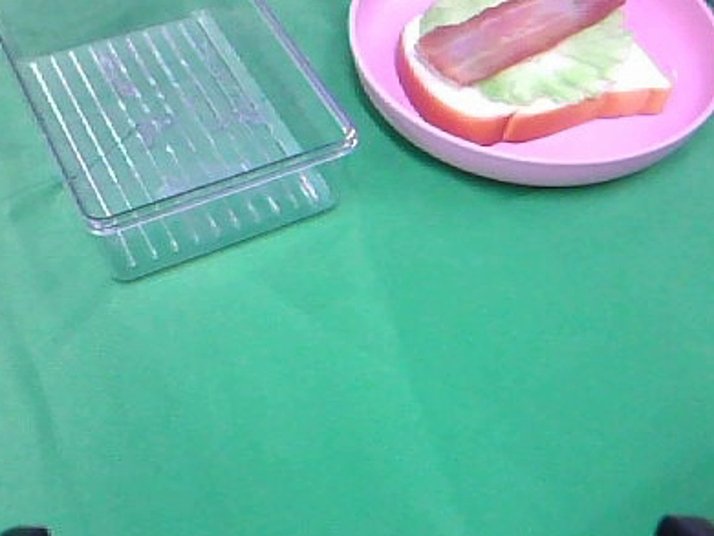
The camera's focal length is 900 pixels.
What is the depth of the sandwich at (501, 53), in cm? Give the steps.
True size ≈ 13.1 cm
Edges: (400, 75), (627, 26)
Size in pixels = √((627 − 400)² + (75 − 26)²) = 232 px
Depth = focal length × true size / size in pixels = 900 × 13.1 / 232 = 50.8 cm
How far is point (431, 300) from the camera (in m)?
0.436
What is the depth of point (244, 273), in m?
0.439
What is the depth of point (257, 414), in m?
0.397
